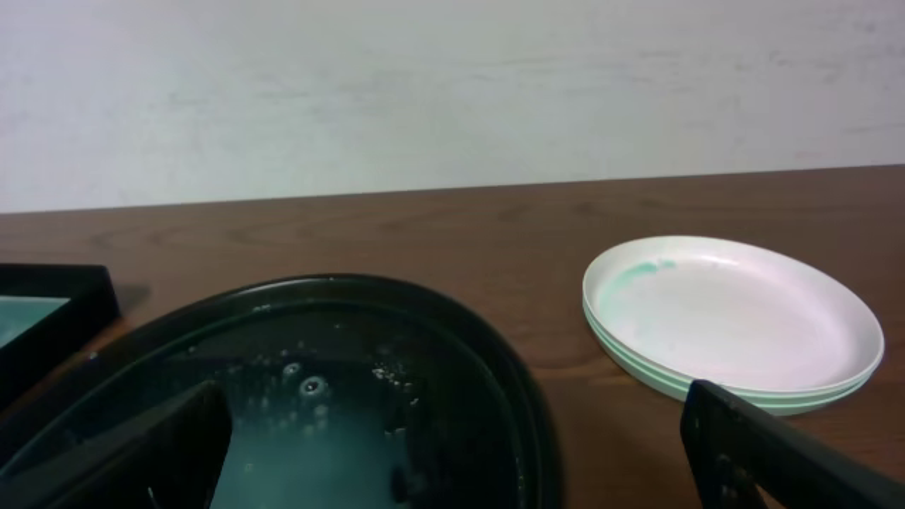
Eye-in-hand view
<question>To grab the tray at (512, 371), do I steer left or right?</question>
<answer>right</answer>
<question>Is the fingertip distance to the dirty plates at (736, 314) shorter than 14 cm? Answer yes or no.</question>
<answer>no</answer>
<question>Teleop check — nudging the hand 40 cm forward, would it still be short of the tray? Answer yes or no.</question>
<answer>no</answer>
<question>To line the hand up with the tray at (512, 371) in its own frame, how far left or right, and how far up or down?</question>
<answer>right by 4.1 cm and down by 12.7 cm</answer>
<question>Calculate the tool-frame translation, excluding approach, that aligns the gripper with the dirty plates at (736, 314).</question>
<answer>right by 21.5 cm and down by 11.3 cm</answer>
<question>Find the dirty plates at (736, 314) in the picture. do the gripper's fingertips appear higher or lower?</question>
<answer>lower</answer>
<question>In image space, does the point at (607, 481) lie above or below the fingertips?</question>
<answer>below</answer>
